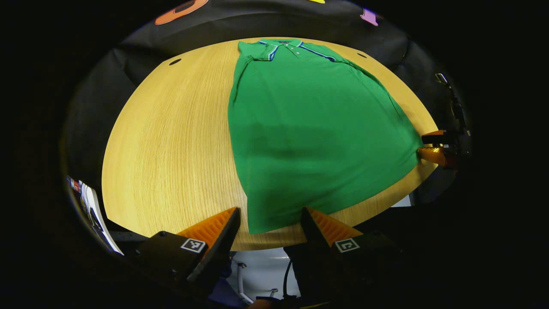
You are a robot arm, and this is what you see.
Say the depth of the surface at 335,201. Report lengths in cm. Maybe 14.1 centimetres.
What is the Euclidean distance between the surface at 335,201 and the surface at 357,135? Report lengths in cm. Around 10.9 centimetres, point to point.
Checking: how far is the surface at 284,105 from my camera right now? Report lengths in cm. 18.0 centimetres, roughly.
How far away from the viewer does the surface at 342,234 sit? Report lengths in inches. 3.2 inches or so.
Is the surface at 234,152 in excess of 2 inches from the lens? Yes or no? yes
